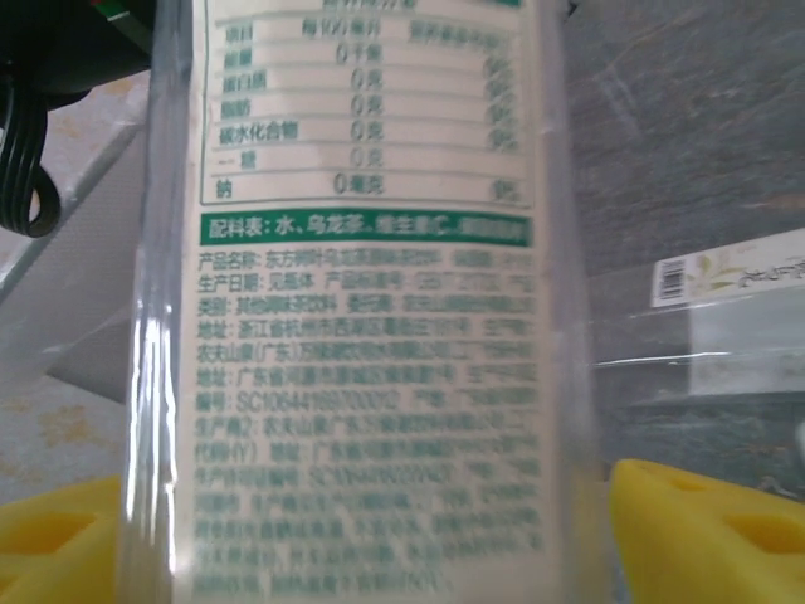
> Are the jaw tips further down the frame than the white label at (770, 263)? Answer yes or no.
Yes
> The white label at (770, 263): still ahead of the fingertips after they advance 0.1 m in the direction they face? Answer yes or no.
Yes
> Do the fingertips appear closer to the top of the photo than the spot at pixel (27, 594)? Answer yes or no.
Yes
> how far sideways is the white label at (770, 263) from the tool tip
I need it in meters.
right 0.158
